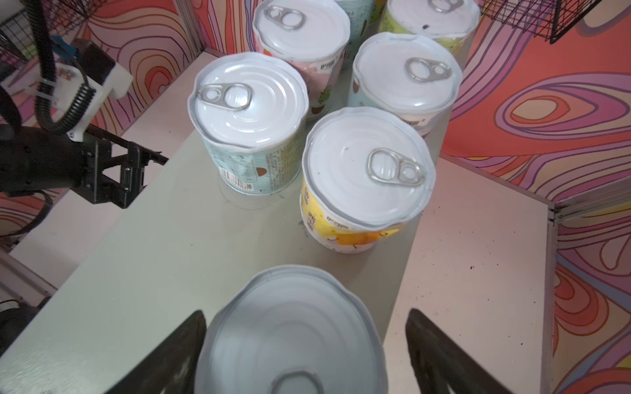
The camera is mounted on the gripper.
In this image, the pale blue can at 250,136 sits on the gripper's left.
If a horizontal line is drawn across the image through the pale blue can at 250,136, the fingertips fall below it.
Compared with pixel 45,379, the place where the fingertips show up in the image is higher.
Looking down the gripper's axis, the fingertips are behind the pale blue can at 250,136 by 0.071 metres.
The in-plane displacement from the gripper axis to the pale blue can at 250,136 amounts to 0.029 metres to the left and 0.058 metres up.
